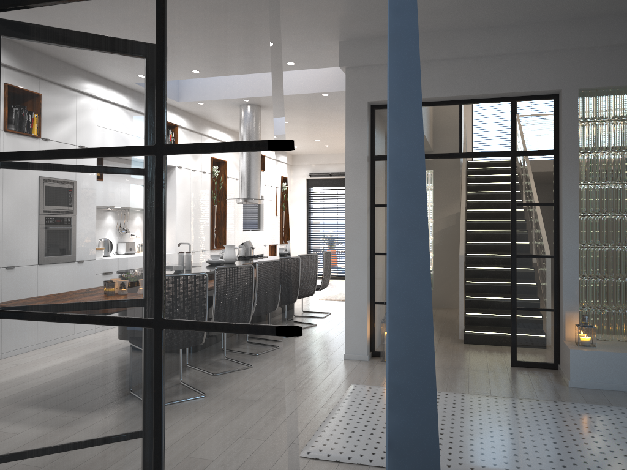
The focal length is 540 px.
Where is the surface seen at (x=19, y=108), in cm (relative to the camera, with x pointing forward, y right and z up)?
(175, -95, 36)

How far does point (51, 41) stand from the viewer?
1721 mm

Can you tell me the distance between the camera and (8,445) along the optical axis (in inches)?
68.8

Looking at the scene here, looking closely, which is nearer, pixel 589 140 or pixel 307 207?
pixel 589 140

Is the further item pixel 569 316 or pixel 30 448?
pixel 569 316

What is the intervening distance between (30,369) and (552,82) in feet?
16.5

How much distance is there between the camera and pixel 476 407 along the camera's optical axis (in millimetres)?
4107

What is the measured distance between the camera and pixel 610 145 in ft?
16.8

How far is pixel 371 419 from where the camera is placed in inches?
152

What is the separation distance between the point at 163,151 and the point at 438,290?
8321 mm

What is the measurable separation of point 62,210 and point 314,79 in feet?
21.6

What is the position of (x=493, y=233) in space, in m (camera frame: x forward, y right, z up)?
(8.35, 2.78, -0.20)

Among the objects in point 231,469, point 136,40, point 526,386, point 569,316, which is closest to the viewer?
point 231,469

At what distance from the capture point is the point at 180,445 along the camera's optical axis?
5.17 ft

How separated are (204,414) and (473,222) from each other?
7.74 meters

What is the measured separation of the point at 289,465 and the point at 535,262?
14.8ft

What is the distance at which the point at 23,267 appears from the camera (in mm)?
1741

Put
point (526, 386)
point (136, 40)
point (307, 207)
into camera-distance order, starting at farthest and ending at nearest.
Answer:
1. point (307, 207)
2. point (526, 386)
3. point (136, 40)

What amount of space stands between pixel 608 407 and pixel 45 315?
4072 millimetres

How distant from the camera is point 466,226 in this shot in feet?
28.7

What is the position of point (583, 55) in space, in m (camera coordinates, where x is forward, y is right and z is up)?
(5.10, 2.54, 1.55)

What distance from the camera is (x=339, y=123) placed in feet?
33.7

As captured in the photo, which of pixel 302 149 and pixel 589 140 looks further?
pixel 302 149
